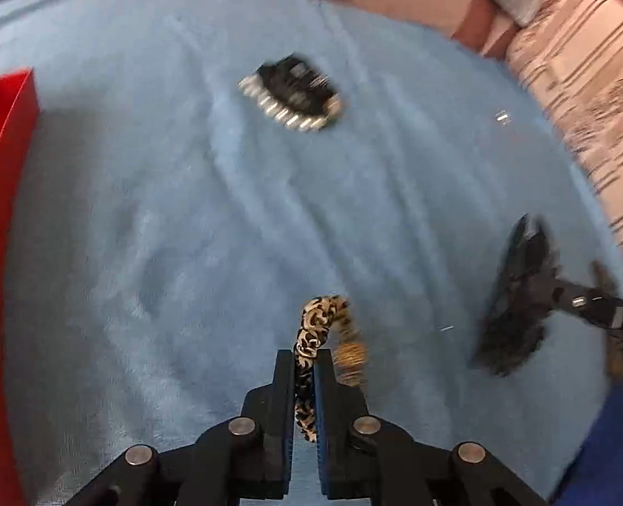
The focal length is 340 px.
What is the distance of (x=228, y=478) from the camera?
59 millimetres

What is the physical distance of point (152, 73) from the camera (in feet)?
0.66

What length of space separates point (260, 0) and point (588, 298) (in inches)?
16.94

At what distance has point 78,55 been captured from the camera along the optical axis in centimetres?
18.7

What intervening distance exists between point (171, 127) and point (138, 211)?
66 mm

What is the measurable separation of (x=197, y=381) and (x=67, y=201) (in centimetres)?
11.6

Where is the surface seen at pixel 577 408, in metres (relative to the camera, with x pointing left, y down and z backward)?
(-0.237, 0.132, -0.201)

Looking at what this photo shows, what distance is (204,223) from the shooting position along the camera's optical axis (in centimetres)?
16.4

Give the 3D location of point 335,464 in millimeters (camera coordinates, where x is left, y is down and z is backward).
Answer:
(-6, 50, -68)

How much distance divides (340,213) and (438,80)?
0.29 m

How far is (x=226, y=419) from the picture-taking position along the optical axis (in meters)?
0.12

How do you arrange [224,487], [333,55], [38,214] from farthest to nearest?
[333,55], [38,214], [224,487]

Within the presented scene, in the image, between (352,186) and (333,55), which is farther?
(333,55)

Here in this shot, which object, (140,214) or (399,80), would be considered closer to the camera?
(140,214)

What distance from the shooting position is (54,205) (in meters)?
0.14

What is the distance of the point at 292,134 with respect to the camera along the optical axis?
219 mm

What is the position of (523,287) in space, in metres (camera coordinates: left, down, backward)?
(-0.121, 0.018, -0.162)

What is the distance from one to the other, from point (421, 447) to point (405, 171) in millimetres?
210

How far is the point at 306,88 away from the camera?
22.0cm

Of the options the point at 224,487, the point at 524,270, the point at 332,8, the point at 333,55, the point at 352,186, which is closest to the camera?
the point at 224,487

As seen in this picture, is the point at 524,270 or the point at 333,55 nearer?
the point at 524,270

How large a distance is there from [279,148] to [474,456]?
19.6cm

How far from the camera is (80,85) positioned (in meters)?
0.17
